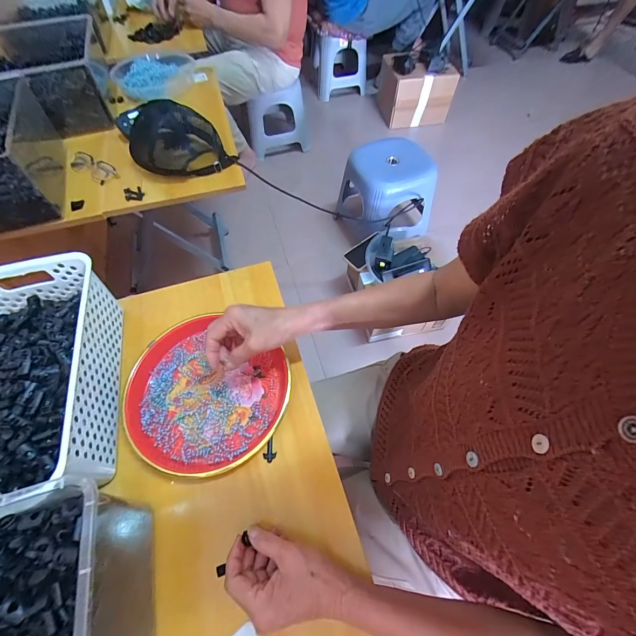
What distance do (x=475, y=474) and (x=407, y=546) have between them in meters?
0.223

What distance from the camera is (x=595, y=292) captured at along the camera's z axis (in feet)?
0.562

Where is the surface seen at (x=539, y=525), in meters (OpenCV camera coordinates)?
(0.141, 0.132, 0.191)

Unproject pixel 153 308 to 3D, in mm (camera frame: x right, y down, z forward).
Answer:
(-279, -17, 508)

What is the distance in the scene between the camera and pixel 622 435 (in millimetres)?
144

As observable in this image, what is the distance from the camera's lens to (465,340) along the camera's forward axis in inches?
11.01

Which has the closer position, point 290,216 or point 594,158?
point 594,158

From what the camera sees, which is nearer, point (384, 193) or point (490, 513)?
point (490, 513)

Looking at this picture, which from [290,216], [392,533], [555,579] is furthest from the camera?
[290,216]

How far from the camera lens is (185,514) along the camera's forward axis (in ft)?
1.181

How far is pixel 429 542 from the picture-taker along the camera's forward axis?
359 mm

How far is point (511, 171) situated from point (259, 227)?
1.202 meters

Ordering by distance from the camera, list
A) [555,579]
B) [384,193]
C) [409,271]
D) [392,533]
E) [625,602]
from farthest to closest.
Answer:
[384,193] → [409,271] → [392,533] → [555,579] → [625,602]

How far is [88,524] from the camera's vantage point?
23.3cm

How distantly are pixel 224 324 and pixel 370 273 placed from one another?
629 mm

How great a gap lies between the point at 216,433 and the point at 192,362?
114 mm

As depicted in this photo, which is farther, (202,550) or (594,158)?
(202,550)

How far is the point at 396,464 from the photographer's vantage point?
389 millimetres

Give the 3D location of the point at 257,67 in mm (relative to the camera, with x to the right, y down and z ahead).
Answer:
(-225, -928, 1113)

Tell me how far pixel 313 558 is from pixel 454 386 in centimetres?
22.3

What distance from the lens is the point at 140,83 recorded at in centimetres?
81.9

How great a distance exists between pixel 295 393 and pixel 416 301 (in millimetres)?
210

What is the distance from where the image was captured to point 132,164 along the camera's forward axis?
69.7cm
